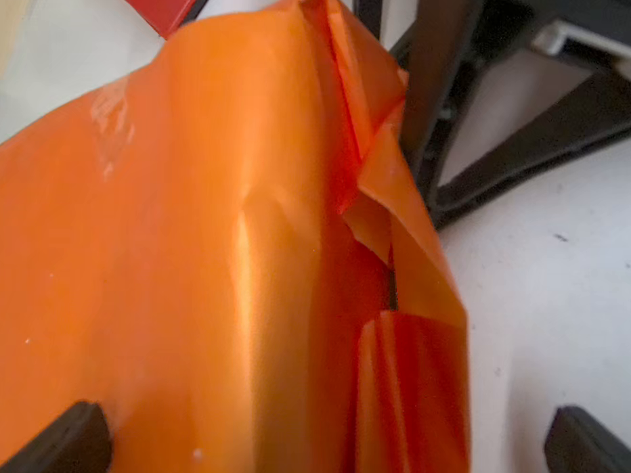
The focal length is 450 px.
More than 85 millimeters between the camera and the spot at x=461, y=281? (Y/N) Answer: Y
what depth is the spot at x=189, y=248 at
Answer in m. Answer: 0.098 meters
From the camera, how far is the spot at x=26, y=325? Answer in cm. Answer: 15.1 centimeters
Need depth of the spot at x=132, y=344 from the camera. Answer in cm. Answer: 10.7 centimeters
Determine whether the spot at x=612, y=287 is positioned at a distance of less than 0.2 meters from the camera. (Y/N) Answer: Y
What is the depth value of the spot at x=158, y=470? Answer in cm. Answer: 9.3 centimeters
